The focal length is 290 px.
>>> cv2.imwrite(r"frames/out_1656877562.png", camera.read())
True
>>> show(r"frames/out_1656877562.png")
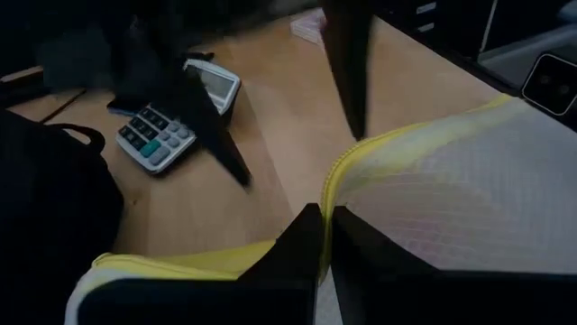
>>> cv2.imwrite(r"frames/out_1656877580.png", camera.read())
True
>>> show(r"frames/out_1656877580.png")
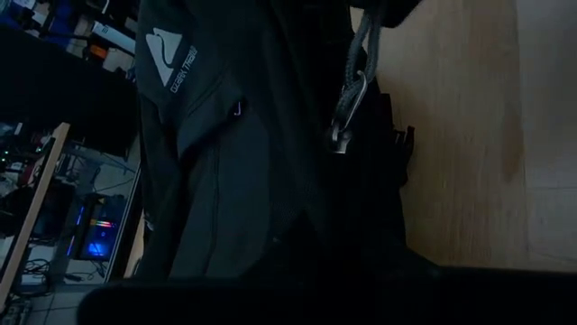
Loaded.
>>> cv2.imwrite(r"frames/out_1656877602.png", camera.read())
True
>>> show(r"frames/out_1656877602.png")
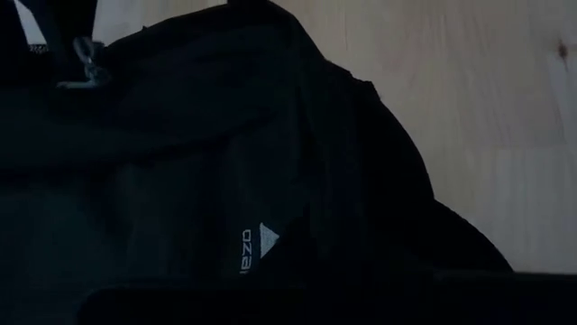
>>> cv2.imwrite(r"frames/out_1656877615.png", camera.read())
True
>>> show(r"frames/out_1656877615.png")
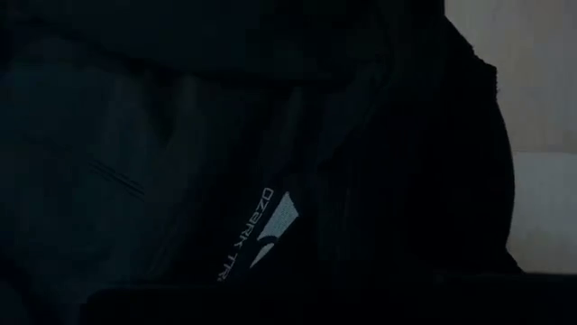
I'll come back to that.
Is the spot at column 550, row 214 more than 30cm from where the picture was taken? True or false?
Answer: false
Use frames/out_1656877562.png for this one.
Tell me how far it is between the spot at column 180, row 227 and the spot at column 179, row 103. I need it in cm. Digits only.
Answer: 15.6
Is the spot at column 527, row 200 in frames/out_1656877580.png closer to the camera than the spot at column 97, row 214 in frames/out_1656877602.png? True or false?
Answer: true
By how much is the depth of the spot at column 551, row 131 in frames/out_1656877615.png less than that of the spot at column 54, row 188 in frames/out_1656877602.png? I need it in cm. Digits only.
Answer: 7.9
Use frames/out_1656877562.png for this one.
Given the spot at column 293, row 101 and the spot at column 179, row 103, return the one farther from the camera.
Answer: spot at column 293, row 101
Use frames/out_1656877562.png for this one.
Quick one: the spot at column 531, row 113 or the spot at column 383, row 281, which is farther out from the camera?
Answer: spot at column 531, row 113
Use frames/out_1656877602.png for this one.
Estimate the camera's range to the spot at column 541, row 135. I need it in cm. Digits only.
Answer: 14.8
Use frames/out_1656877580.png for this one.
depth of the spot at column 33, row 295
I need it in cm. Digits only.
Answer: 213.3
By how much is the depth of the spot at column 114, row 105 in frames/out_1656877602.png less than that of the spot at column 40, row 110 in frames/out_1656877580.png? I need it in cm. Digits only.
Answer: 216.2
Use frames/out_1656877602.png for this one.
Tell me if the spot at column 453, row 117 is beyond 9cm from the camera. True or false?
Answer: true
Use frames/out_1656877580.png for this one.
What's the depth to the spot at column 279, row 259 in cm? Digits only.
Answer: 6.4
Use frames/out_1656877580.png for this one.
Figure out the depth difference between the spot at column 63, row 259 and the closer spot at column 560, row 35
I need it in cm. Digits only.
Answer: 207.9
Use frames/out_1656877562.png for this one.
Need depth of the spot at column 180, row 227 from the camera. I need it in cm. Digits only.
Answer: 26.1
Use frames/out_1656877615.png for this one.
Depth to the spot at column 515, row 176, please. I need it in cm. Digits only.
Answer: 13.2
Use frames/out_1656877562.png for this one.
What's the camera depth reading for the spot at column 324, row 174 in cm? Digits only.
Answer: 27.2
